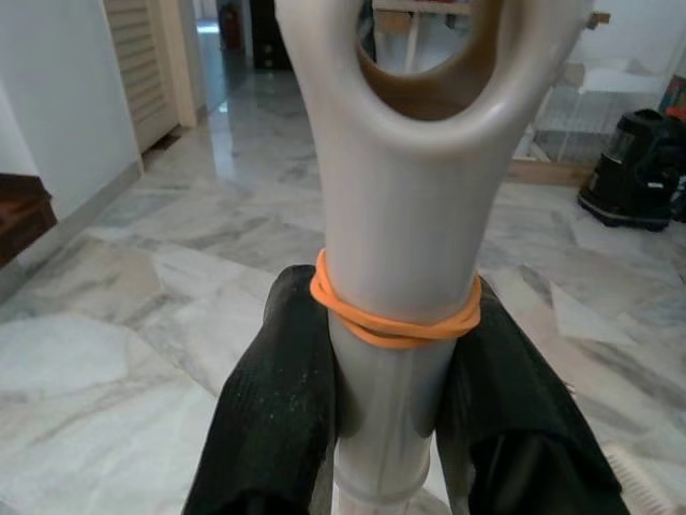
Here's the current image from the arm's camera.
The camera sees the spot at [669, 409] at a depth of 1.026 metres.
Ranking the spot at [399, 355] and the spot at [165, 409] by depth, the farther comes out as the spot at [165, 409].
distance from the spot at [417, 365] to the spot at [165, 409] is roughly 1.051 metres
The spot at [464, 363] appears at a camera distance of 0.071 metres.
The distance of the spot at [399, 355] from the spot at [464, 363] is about 0.015 metres.
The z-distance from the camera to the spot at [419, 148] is 0.057 metres.
